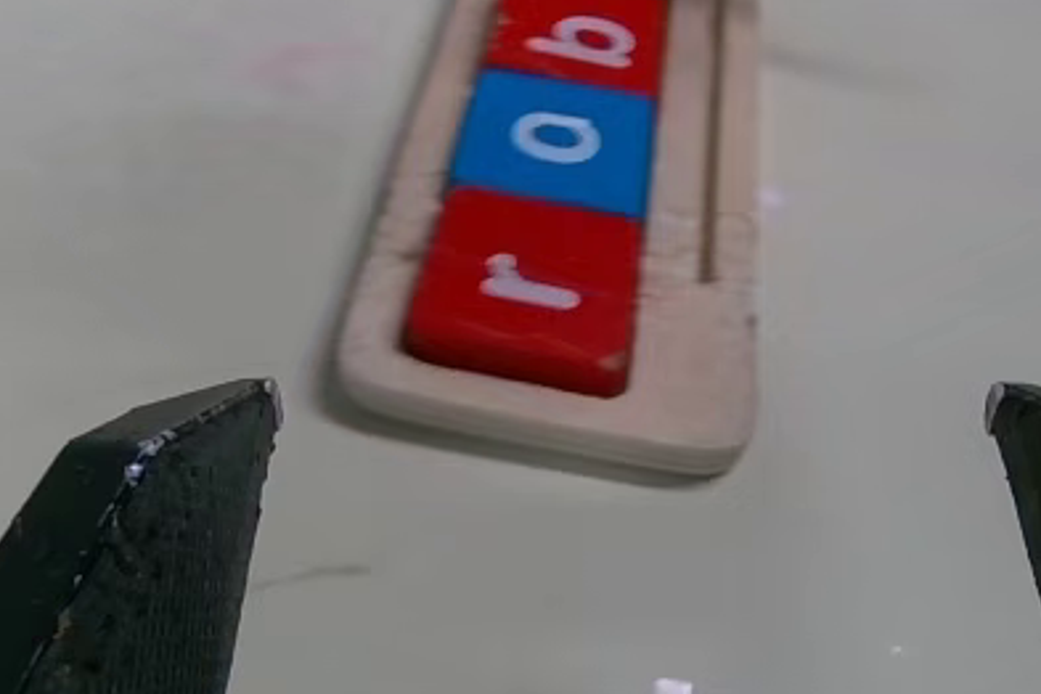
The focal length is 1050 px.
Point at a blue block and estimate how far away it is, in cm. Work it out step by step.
Pixel: (536, 139)
Opposite edges: (465, 124), (650, 158)
Size in pixels = √((650 - 465)² + (158 - 124)²) = 188 px
True size ≈ 3.2 cm
Depth = focal length × true size / size in pixels = 1050 × 3.2 / 188 = 17.9 cm
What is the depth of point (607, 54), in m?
0.20
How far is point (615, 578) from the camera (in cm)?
14.3
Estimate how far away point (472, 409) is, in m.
0.15
